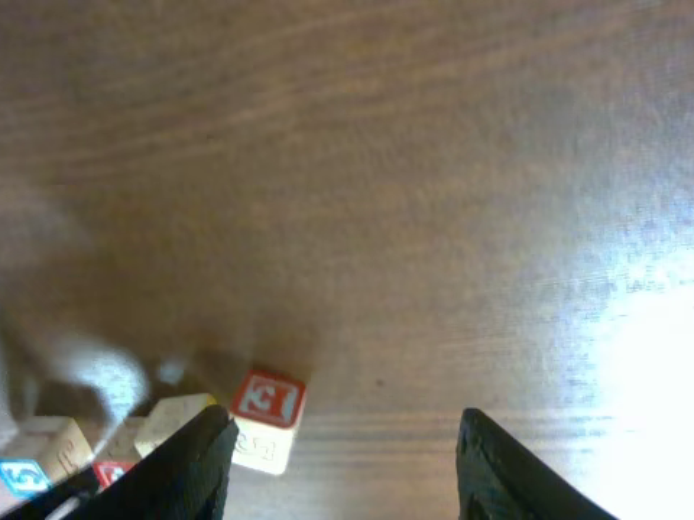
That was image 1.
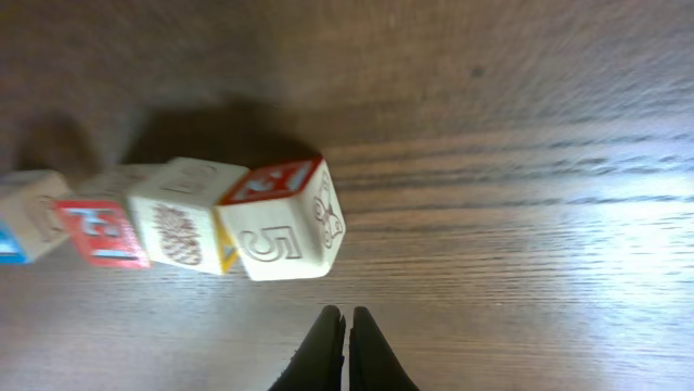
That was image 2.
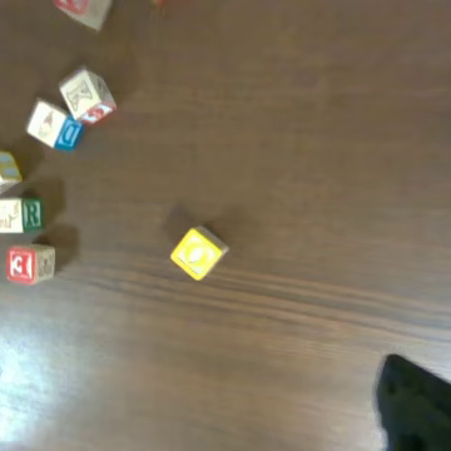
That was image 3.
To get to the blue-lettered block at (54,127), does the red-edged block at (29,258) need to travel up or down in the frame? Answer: up
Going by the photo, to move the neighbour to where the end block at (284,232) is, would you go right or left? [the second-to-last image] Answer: right
